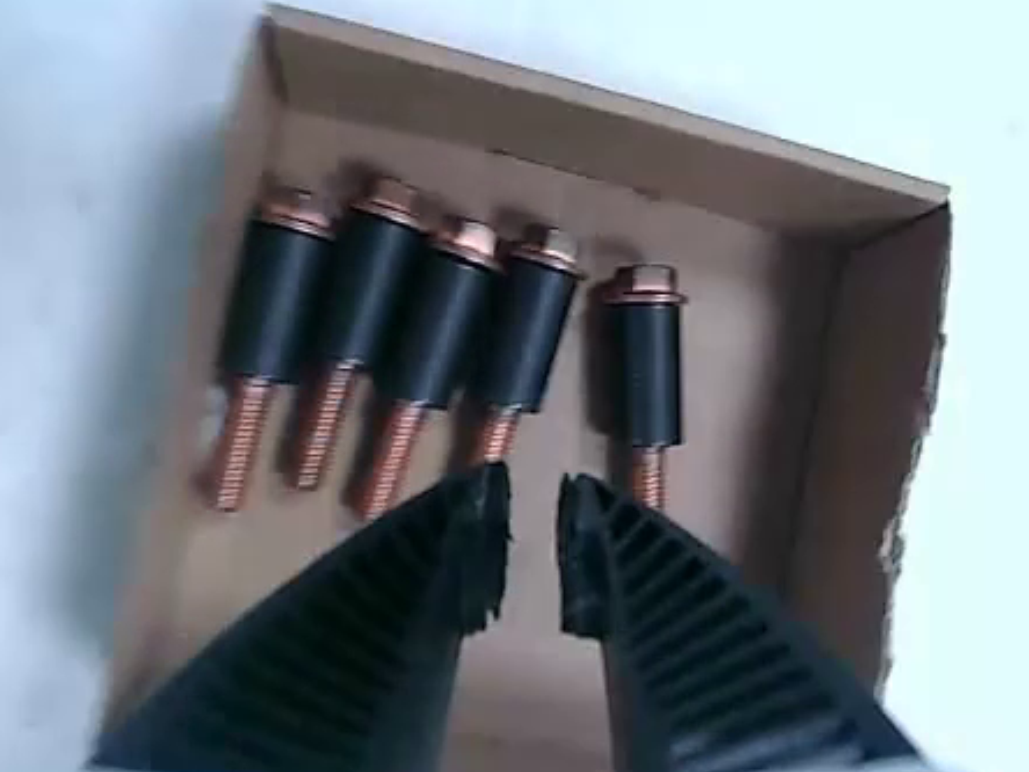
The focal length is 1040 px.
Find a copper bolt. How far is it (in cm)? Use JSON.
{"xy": [225, 476], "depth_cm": 22.7}
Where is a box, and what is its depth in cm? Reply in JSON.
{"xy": [807, 253], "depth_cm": 26.6}
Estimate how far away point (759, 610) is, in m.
0.104
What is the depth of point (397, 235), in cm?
22.8
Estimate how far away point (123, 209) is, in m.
0.238
